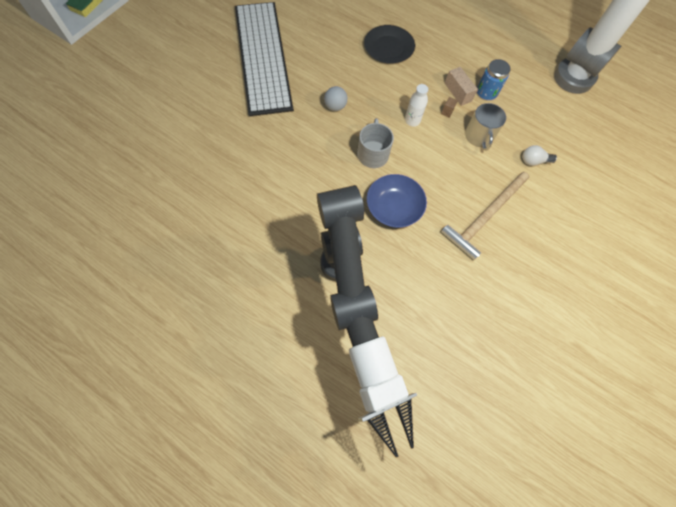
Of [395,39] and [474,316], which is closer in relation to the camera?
[474,316]

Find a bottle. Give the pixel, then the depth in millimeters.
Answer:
(417,106), 1120 millimeters

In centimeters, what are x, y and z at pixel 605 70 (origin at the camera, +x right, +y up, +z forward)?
(84.2, 57.6, 130.2)

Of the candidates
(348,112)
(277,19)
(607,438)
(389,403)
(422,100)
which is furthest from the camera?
(277,19)

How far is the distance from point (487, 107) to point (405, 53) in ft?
1.082

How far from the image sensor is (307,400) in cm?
91.9

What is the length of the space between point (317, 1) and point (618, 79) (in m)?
0.991

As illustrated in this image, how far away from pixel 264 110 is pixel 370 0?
1.869 feet

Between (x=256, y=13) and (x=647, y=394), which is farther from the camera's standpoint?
(x=256, y=13)

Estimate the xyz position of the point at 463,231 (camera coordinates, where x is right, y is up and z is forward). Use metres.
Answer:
(0.328, 0.056, 1.083)

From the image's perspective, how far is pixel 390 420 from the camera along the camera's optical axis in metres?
0.911

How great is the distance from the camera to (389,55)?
4.220 feet

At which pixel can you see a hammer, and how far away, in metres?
(483,219), 1.069 metres

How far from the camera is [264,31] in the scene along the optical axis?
4.215ft

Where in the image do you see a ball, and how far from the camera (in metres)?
(335, 98), 1.150 metres

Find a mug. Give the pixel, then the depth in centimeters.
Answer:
[376, 141], 116.7 centimeters

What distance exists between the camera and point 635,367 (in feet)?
3.190

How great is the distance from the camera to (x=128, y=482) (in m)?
0.851

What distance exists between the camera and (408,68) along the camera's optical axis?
4.182 ft

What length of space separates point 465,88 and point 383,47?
11.85 inches

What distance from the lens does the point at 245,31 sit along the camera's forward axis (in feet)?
4.214
